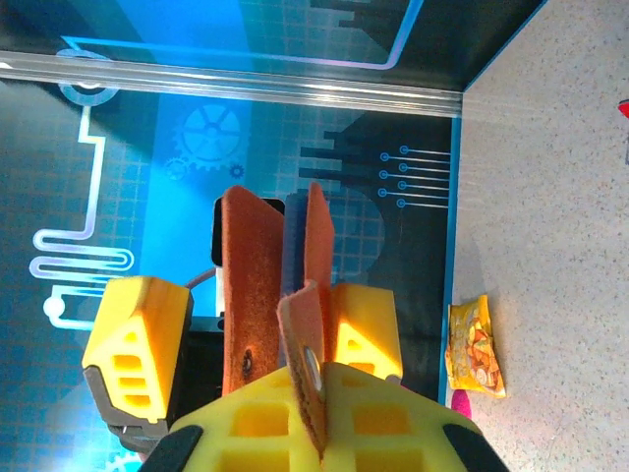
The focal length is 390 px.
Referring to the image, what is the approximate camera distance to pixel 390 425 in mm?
71

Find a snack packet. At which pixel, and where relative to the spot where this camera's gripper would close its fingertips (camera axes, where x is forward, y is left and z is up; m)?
(475, 343), offset (0.437, -0.219, -0.109)

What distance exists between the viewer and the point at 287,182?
773 millimetres

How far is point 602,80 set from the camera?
1.194ft

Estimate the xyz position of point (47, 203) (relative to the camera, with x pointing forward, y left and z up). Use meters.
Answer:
(0.755, 0.532, 0.073)

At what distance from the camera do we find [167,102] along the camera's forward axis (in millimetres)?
778

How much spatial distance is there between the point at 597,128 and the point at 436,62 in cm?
36.8

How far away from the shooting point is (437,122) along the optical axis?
0.79 metres

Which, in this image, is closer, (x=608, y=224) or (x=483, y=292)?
(x=608, y=224)

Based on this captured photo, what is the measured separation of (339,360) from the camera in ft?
0.43

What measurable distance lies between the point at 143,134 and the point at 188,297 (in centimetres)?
70.0

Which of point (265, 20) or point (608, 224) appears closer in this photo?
point (608, 224)

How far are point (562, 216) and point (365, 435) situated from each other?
17.04 inches

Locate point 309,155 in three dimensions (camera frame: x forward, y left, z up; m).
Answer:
(0.777, 0.014, 0.170)

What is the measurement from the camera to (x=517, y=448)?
1.482 feet

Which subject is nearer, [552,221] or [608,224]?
[608,224]

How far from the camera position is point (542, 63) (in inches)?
18.40

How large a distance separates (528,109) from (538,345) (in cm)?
29.3
